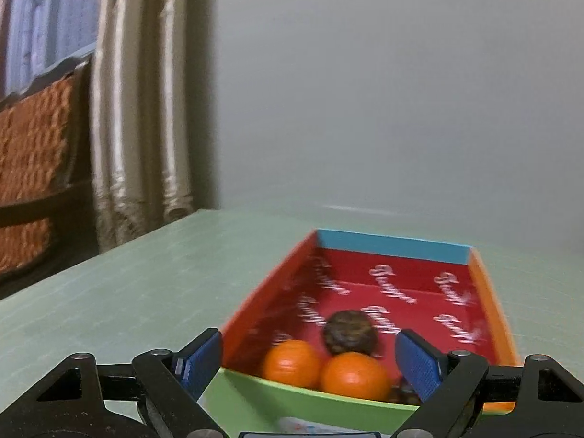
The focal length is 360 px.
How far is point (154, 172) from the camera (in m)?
0.683
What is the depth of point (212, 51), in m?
0.650
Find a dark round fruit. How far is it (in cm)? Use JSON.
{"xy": [349, 331], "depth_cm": 25.5}
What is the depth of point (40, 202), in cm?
56.7
